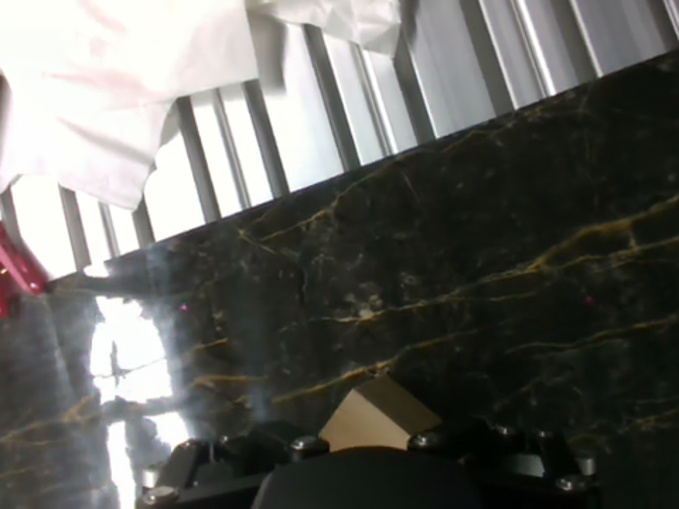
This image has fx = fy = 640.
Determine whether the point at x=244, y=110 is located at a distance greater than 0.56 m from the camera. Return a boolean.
false
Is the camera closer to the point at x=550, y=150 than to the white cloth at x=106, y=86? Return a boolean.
true
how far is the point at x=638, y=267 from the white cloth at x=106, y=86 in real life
roughly 0.288 m
